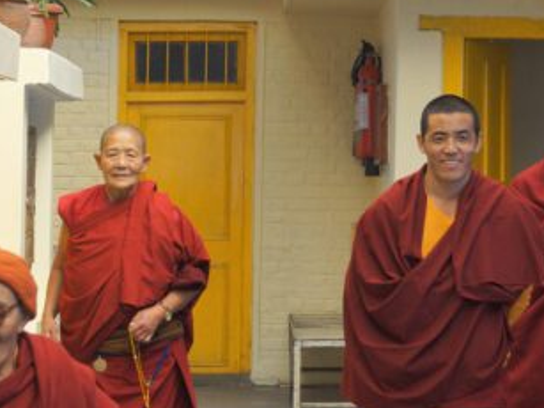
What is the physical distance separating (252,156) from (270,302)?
1.11 metres

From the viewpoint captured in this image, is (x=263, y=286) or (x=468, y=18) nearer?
(x=468, y=18)

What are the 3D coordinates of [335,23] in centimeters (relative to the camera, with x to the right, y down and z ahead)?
(48, -136, 1484)

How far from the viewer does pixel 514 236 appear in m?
6.15

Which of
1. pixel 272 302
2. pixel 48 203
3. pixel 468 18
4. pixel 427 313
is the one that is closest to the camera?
pixel 427 313

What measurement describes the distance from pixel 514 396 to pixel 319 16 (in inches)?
318

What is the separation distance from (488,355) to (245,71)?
9067mm

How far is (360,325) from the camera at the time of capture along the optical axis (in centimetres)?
619

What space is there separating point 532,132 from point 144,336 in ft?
26.6

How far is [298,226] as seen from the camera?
14885mm

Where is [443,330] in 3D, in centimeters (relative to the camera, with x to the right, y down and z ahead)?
(53, 39, 605)

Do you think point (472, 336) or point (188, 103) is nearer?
point (472, 336)

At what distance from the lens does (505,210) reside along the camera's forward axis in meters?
6.20

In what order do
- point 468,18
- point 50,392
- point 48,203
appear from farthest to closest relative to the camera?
point 468,18, point 48,203, point 50,392

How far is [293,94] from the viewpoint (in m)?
14.9

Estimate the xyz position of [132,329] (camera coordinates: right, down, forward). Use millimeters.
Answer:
(-534, 477, 7532)

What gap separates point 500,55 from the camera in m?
13.5

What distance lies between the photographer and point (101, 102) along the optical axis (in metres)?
14.8

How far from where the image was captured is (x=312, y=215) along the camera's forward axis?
14.9 m

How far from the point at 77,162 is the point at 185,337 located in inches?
285

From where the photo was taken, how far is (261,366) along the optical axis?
48.9ft

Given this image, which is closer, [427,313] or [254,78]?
[427,313]

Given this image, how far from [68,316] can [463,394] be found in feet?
7.18
